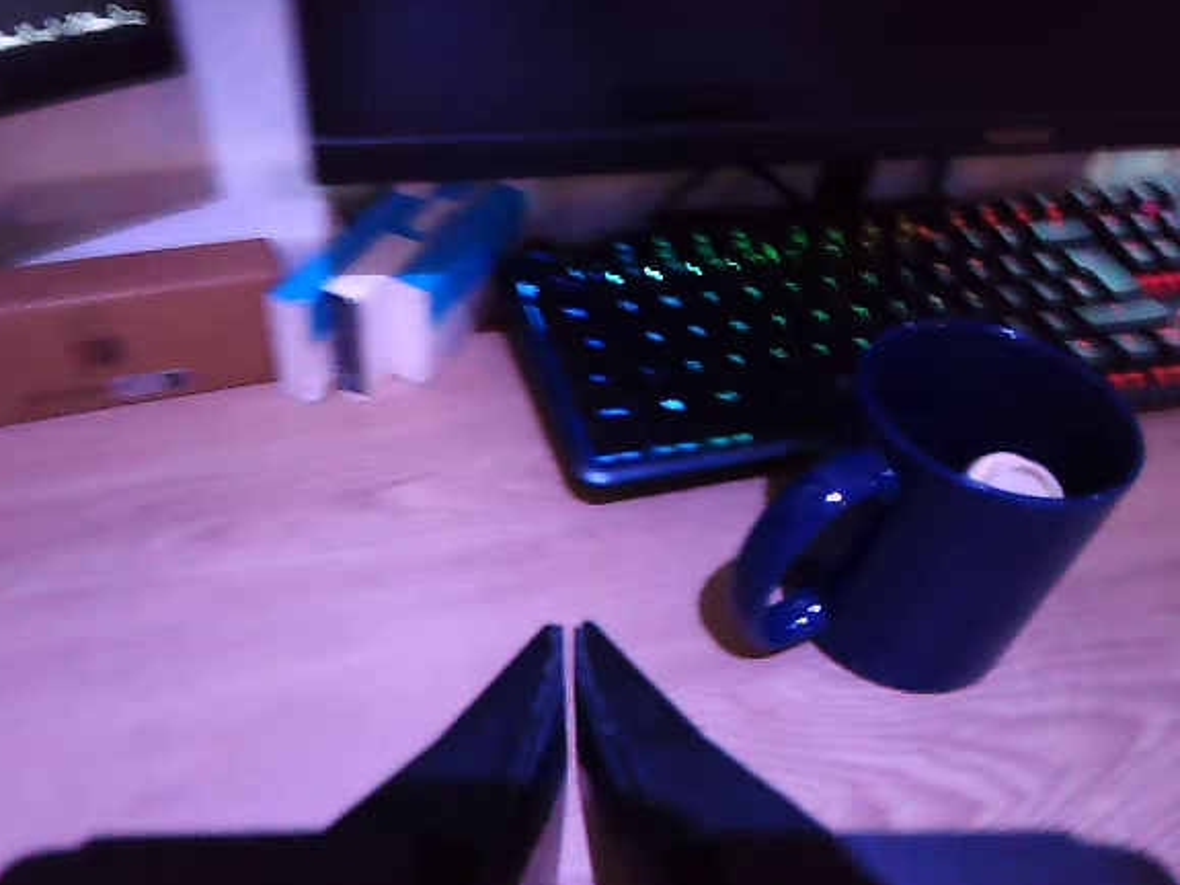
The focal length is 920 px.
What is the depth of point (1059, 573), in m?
0.277
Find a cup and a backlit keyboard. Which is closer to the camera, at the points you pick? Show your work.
Cup: pixel (889, 561), depth ≈ 28.1 cm
Backlit keyboard: pixel (690, 345), depth ≈ 37.6 cm
Compare the depths: 28.1 < 37.6
Closer to the camera: cup
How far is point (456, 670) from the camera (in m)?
0.306
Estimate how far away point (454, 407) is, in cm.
39.6
